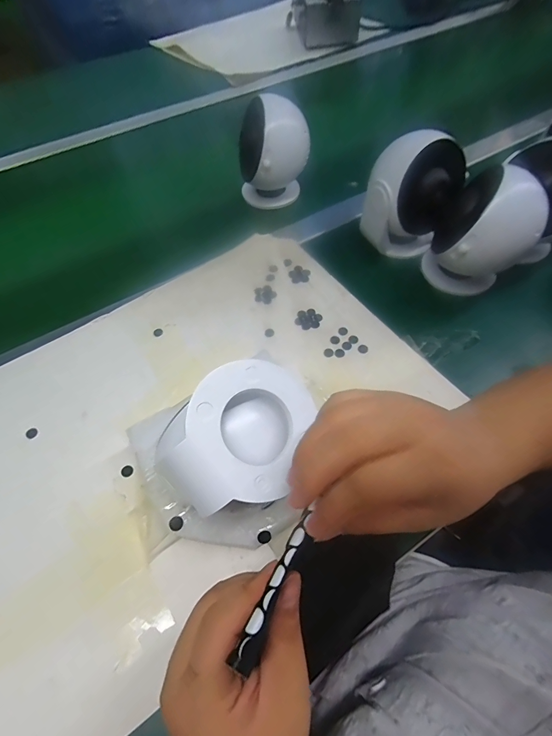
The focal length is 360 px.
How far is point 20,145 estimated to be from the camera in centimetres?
93.7

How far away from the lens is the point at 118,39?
3.446 ft

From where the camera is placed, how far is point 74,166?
97.3 cm

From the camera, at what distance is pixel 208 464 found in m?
0.201

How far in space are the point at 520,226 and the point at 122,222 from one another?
103.8 cm

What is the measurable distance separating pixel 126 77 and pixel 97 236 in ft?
1.355

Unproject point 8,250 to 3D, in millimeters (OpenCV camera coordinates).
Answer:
(-731, -321, 971)

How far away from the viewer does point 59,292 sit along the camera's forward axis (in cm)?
107.1

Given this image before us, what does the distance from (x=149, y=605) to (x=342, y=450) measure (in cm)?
21.9

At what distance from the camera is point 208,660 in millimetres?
152

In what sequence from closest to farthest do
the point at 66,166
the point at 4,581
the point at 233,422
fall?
the point at 233,422 < the point at 4,581 < the point at 66,166

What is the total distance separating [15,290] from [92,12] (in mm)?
807

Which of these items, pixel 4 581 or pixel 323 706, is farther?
pixel 323 706

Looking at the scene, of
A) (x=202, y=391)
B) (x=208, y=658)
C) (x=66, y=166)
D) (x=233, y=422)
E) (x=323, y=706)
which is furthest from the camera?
(x=66, y=166)

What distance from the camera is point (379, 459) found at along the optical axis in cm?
16.0

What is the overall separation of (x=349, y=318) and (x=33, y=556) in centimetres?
37.0

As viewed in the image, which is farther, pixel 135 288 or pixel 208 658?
pixel 135 288

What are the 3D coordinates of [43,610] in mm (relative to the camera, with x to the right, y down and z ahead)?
(-178, 185, 272)

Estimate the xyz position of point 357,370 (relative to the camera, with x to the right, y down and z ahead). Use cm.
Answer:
(8.4, 0.2, 37.0)

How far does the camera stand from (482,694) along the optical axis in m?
0.199

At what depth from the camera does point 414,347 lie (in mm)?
384

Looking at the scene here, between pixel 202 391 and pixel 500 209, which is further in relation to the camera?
pixel 500 209

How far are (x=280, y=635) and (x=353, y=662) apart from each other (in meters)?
0.226
